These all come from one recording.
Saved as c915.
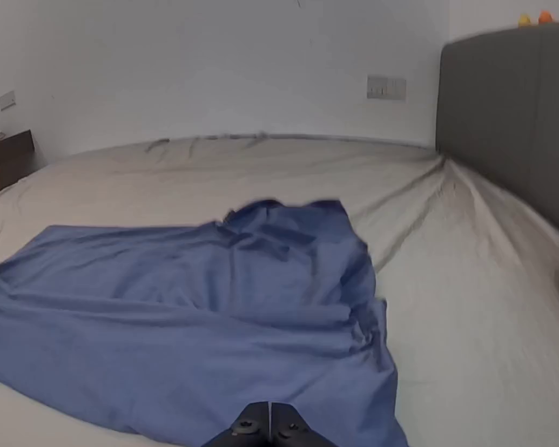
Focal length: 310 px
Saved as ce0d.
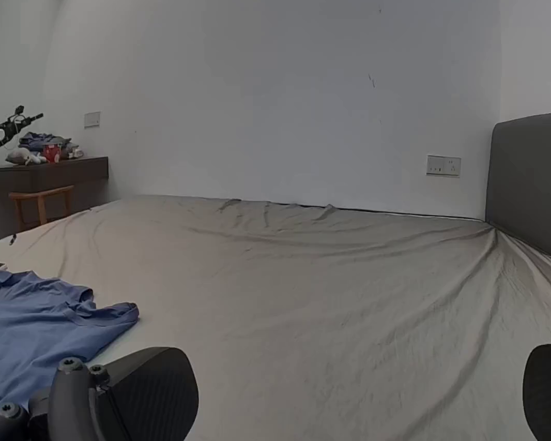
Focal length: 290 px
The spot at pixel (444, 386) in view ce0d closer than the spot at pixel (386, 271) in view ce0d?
Yes
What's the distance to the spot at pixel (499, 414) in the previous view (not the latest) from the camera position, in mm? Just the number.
184
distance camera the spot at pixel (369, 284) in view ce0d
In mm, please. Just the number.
618
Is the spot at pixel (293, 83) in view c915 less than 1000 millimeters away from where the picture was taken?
No
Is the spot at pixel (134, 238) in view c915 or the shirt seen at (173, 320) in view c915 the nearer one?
shirt seen at (173, 320) in view c915
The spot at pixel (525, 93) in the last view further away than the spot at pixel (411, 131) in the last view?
No
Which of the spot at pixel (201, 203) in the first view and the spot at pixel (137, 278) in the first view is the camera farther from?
spot at pixel (201, 203) in the first view
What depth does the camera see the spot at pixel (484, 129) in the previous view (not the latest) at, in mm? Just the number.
845
